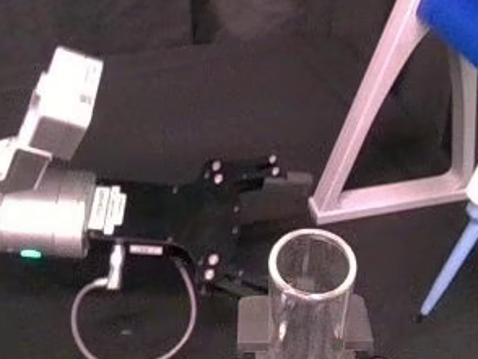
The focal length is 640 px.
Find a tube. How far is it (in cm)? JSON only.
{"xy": [309, 262], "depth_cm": 14.6}
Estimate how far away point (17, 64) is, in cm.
79.8
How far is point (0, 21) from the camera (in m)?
0.762
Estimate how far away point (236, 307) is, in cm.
50.0
